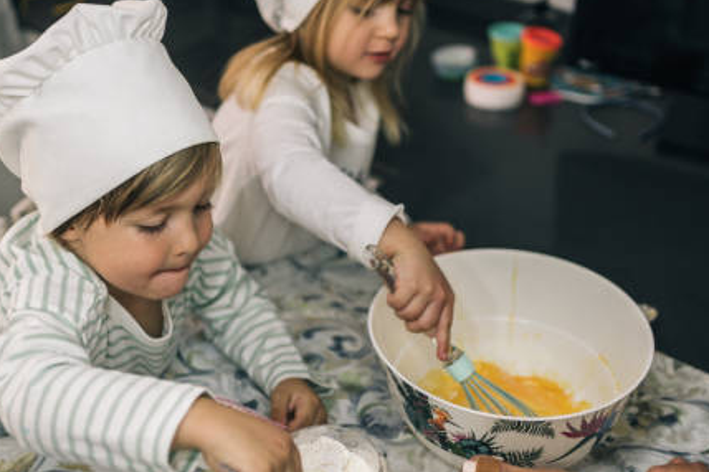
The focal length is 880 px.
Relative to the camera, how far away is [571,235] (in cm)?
125

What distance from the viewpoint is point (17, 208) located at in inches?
43.7

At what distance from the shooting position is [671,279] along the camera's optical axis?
116 centimetres

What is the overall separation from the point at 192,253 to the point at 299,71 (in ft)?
1.24

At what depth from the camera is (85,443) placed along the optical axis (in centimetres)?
68

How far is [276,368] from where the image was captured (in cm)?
85

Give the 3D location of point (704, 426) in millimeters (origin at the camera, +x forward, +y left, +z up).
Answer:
(834, -330, -180)

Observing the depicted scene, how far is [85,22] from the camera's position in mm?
714

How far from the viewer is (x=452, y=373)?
851mm

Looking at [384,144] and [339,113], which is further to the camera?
[384,144]

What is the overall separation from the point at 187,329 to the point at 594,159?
0.78 meters

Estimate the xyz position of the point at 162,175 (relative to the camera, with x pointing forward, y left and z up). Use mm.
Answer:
(749, 164, 52)

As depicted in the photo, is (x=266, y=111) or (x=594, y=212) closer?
(x=266, y=111)

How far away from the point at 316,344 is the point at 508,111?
30.6 inches

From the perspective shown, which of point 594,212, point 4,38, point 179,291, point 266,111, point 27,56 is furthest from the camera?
point 4,38

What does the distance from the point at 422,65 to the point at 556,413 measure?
98cm

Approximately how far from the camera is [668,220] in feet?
4.24

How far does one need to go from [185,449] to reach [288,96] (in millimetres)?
505

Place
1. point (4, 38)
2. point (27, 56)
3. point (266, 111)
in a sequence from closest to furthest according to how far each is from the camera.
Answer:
1. point (27, 56)
2. point (266, 111)
3. point (4, 38)

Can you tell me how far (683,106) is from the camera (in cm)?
153

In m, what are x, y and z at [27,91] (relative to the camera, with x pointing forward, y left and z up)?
(0.71, 0.26, 0.12)

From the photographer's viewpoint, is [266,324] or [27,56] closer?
[27,56]

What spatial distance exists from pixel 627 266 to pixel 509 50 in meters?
0.59
